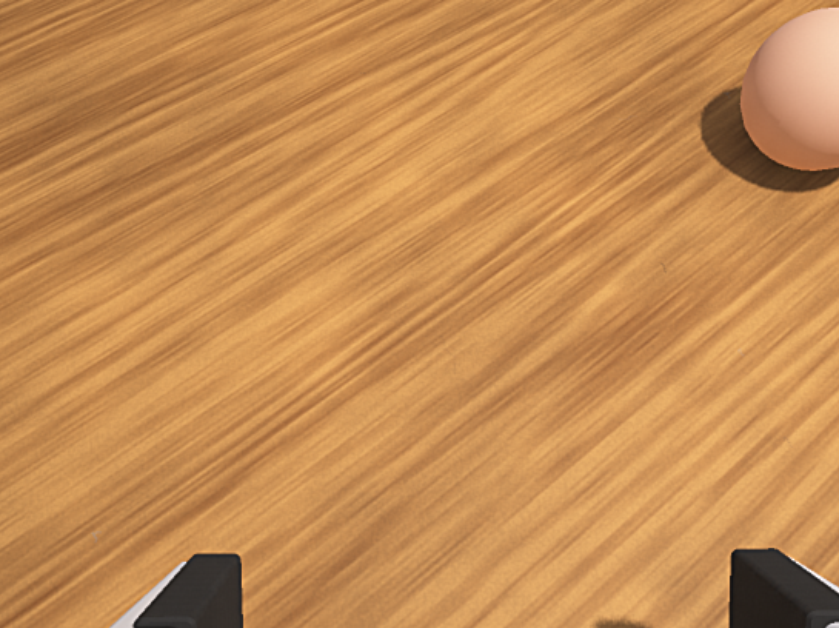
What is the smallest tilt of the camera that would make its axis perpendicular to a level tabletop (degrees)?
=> 34
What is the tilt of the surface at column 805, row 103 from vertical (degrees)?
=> 25
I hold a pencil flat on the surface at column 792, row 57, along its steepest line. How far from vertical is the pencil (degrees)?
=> 41
